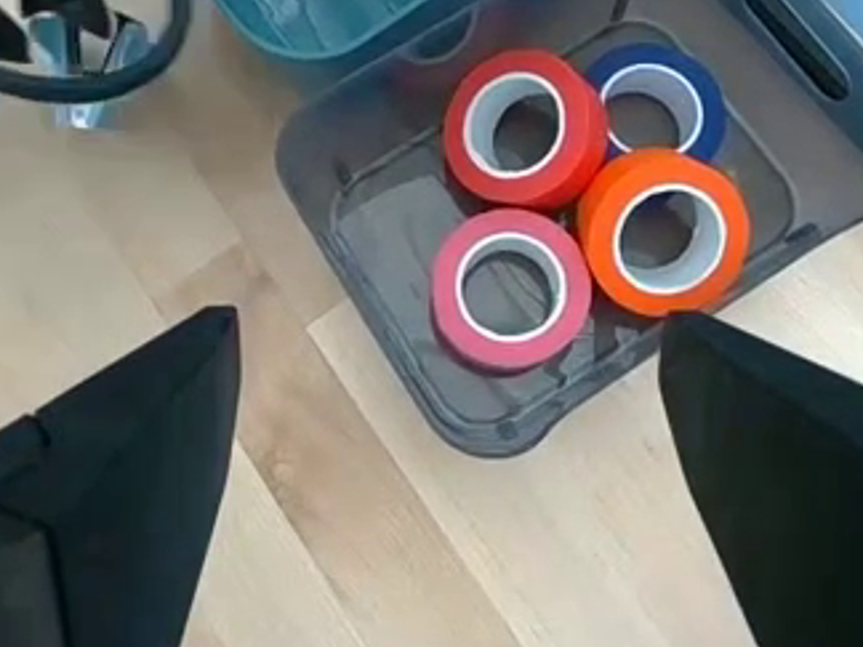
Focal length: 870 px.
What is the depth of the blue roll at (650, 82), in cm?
35.6
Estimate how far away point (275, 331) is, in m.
0.365
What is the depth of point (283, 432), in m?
0.352
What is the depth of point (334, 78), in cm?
33.0
